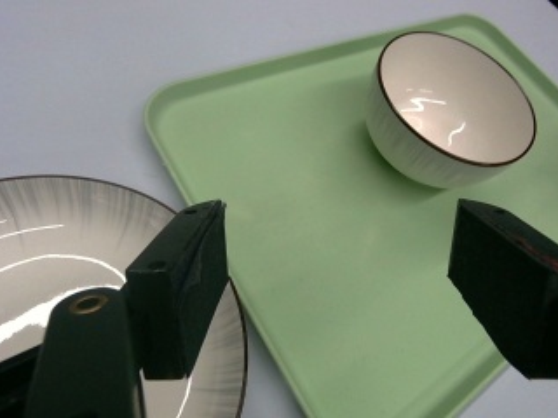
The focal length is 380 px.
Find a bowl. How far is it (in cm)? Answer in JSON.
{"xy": [450, 122], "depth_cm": 29.2}
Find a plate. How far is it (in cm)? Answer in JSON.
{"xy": [40, 237], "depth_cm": 19.1}
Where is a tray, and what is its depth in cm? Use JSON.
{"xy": [340, 229], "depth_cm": 25.0}
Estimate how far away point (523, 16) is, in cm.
45.6
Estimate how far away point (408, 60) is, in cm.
27.9
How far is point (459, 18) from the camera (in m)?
0.401
